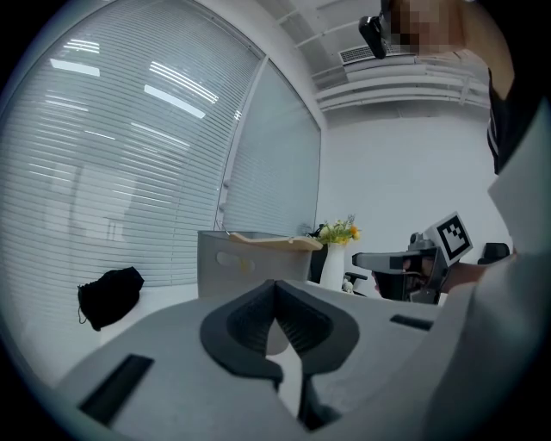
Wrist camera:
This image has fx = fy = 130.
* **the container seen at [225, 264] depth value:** 9.2 inches
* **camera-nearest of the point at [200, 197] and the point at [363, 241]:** The point at [200, 197]
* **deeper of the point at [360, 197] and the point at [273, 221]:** The point at [360, 197]
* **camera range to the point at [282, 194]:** 36.0 inches
